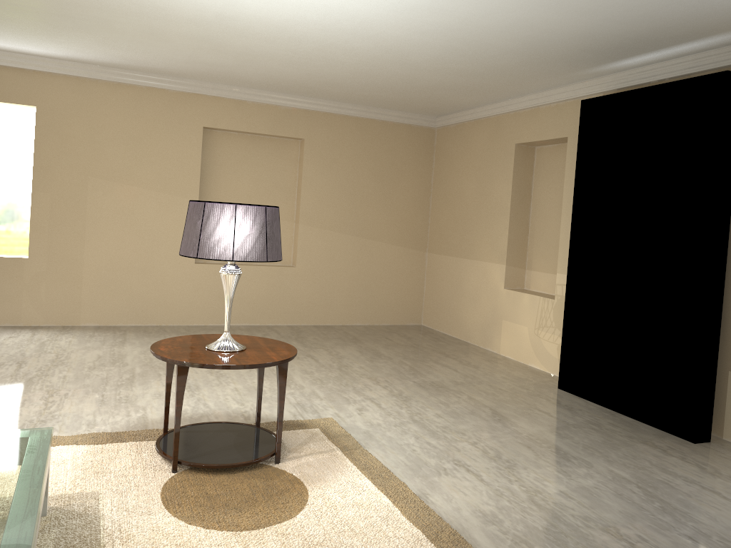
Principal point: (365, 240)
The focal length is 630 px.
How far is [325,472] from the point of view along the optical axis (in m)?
2.83

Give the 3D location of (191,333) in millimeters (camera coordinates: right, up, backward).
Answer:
(-1594, -857, -5798)

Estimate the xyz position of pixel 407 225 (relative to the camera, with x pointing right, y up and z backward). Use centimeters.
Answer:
(47, 17, -707)

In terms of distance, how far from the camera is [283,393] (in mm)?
2881

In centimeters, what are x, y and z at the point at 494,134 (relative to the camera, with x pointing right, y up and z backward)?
(124, 102, -610)

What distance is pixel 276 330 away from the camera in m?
6.23

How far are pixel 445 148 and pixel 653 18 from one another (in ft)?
11.7

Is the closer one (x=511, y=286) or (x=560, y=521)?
(x=560, y=521)

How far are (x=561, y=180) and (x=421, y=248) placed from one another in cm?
205

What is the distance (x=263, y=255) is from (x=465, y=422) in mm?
1727

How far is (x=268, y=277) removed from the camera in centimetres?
647

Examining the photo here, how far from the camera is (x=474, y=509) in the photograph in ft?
8.51

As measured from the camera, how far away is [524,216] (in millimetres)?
5873

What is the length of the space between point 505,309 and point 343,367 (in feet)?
5.75

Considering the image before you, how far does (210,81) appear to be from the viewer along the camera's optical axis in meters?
6.06

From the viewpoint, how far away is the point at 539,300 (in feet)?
17.6

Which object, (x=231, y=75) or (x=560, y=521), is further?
(x=231, y=75)

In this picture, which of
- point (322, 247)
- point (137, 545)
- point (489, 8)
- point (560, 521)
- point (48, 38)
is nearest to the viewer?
point (137, 545)

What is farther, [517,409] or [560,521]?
[517,409]

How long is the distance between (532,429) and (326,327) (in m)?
3.26

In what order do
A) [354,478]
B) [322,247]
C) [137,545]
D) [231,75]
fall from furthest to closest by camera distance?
1. [322,247]
2. [231,75]
3. [354,478]
4. [137,545]

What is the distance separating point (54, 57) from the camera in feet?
18.0

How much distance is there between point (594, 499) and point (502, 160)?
370 centimetres
